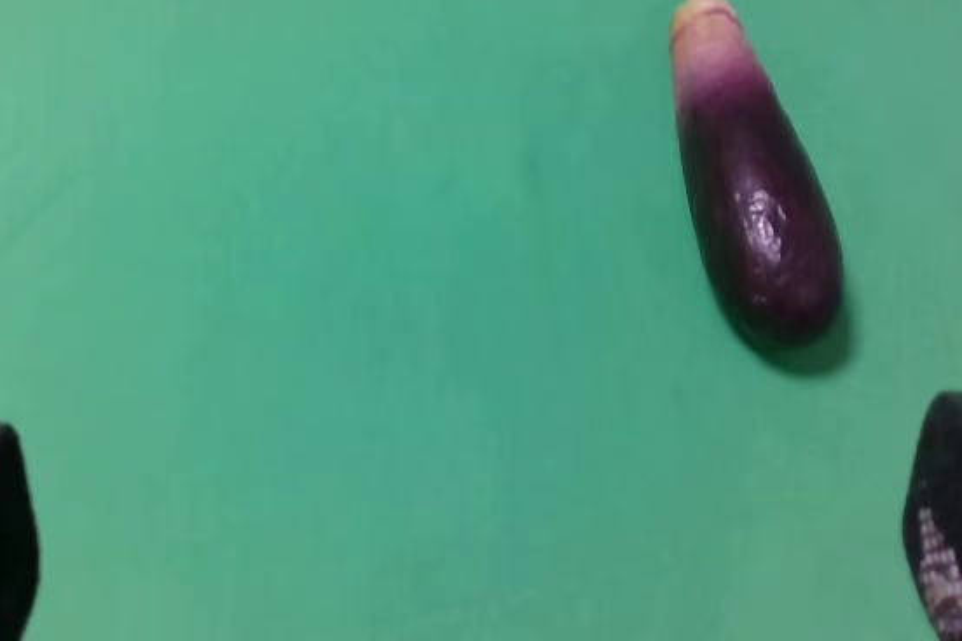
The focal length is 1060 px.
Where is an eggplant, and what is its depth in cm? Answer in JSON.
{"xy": [755, 182], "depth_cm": 35.5}
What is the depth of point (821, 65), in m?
0.426
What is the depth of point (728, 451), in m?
0.347
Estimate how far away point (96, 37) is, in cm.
44.1
